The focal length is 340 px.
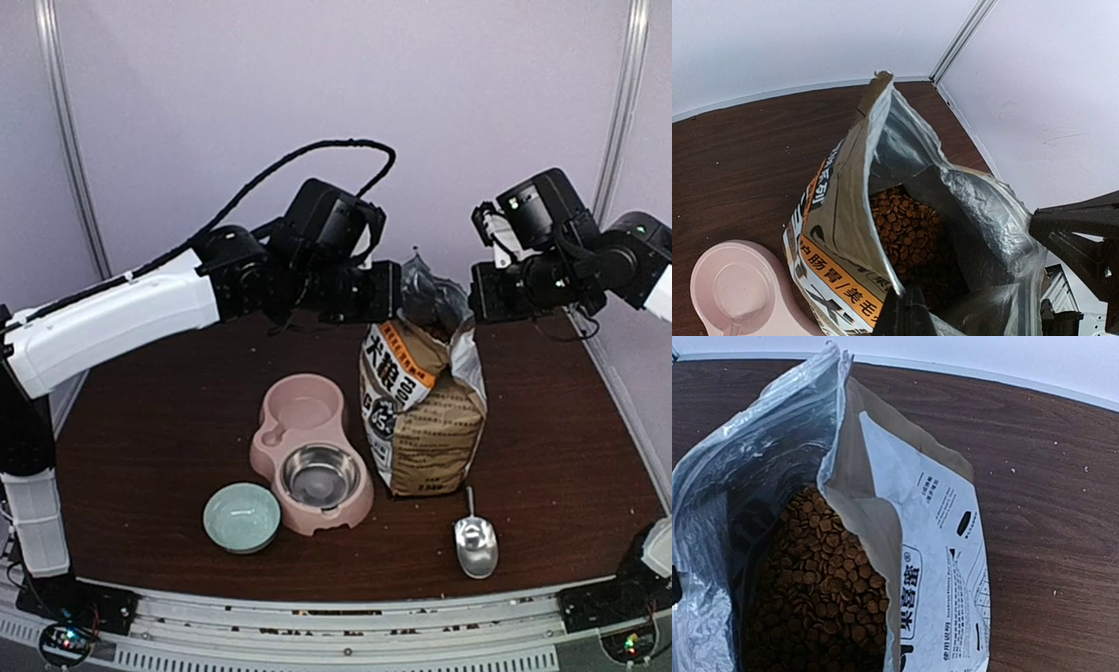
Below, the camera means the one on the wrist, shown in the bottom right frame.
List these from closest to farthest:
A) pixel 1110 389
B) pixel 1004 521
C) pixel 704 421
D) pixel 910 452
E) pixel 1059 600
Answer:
pixel 910 452 → pixel 1059 600 → pixel 1004 521 → pixel 1110 389 → pixel 704 421

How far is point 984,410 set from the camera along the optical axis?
0.50 metres

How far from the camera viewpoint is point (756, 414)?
0.413ft

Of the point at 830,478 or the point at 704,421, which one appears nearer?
the point at 830,478

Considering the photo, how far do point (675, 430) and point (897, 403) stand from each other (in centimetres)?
43.2

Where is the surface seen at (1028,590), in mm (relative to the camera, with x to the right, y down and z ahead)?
(160, 104, 381)

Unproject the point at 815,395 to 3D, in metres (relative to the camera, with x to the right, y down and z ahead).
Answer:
(-0.034, -0.047, 0.139)

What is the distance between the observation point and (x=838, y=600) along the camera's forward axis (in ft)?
0.66

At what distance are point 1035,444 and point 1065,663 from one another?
300 millimetres

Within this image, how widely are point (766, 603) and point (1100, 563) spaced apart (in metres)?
0.39

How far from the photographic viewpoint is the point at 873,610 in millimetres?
195

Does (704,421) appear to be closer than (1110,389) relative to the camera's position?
No

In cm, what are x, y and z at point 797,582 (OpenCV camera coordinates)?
(-6.2, 5.0, 20.6)

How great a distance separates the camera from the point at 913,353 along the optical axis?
55.4 cm

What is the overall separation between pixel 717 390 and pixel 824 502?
0.52 metres

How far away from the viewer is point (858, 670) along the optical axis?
0.590 feet

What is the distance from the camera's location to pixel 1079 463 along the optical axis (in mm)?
443

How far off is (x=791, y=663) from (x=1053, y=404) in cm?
50.6

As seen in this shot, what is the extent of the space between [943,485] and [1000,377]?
39.4 centimetres

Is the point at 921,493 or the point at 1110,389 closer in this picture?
the point at 921,493

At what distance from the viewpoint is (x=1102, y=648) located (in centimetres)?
33.9

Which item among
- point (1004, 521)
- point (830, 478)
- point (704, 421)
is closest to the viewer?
point (830, 478)

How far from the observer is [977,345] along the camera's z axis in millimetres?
500
